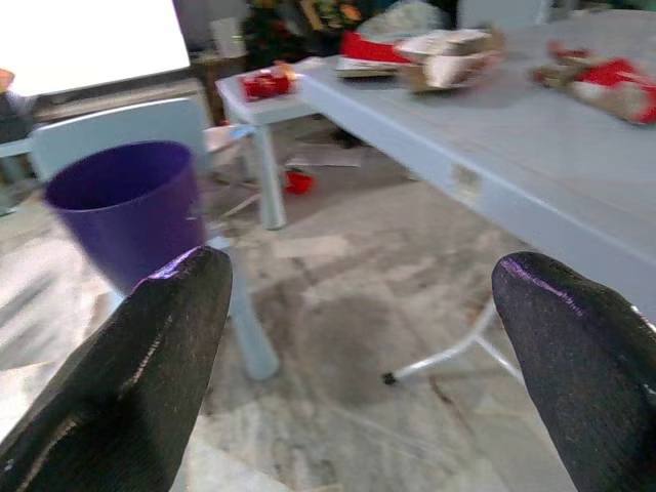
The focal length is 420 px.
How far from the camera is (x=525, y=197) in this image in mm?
320

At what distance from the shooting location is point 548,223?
30.8 centimetres

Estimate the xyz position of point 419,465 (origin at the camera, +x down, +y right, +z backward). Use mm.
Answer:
(479, 200, -874)

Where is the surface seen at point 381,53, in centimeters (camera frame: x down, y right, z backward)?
(-27.6, 8.6, -62.9)

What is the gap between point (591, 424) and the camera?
0.222 ft

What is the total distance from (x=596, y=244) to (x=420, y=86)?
0.30 meters

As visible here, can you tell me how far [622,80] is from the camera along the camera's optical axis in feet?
1.40

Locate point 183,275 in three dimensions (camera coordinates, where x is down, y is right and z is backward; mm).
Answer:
(7, -25, -76)

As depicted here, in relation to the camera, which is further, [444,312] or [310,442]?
[444,312]

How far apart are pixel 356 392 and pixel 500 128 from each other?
782 millimetres

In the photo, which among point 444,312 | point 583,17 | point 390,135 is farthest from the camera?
point 444,312

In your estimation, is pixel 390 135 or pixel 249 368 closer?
pixel 390 135

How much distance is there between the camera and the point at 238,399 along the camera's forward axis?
40.79 inches

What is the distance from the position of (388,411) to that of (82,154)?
91.1cm

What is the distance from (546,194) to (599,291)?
268 millimetres

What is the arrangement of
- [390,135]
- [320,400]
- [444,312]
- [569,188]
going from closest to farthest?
[569,188], [390,135], [320,400], [444,312]

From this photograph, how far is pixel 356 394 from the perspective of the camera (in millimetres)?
1014

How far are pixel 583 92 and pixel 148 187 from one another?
829 millimetres

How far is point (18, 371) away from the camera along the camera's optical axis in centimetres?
118.7

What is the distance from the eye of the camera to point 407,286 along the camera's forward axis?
4.240ft

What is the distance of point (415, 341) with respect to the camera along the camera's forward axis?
1123 millimetres

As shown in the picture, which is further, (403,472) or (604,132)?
(403,472)

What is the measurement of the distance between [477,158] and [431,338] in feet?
2.77
